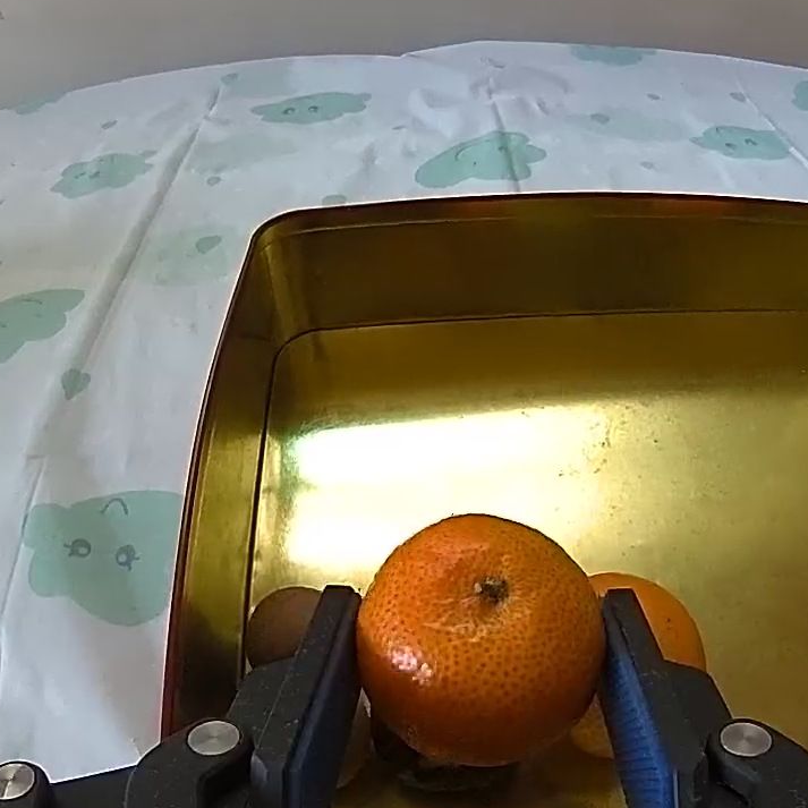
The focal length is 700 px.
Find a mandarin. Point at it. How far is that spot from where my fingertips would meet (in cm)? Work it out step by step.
Where the fingertips would meet: pixel (476, 605), depth: about 13.1 cm
Mandarin: pixel (481, 630), depth: about 9.5 cm
Ahead = object depth - fingertip depth = 9.5 - 13.1 = -3.6 cm
Right of the fingertips: about 0.1 cm
Down from the fingertips: about -0.6 cm
Distance = sqrt(ahead^2 + right^2 + down^2) = sqrt((-3.6)^2 + 0.1^2 + (-0.6)^2) = 3.7 cm
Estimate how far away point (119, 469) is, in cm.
19.4
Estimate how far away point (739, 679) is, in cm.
15.6
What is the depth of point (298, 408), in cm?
21.1
